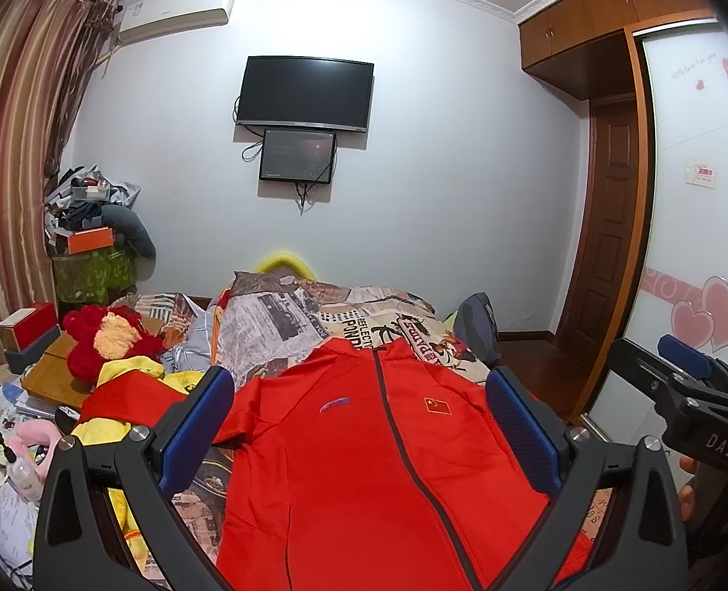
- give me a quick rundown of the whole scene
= It's a cluttered bedroom with a red zip jacket spread out on a bed with newspaper-print bedding. Boxes, a red plush toy and yellow fuzzy fabric are piled on the left, with striped curtains behind. A sliding door with pink hearts is on the right, and dark gripper jaws with blue pads frame the view.
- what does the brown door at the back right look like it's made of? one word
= Wood
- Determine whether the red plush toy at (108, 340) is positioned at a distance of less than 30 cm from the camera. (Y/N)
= N.
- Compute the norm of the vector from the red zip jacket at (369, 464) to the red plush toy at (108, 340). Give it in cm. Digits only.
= 65.3
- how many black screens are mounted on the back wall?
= There are two black screens on the wall.
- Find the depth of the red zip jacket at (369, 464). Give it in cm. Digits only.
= 39.6
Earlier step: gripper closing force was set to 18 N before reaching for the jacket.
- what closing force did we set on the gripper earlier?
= 18 N
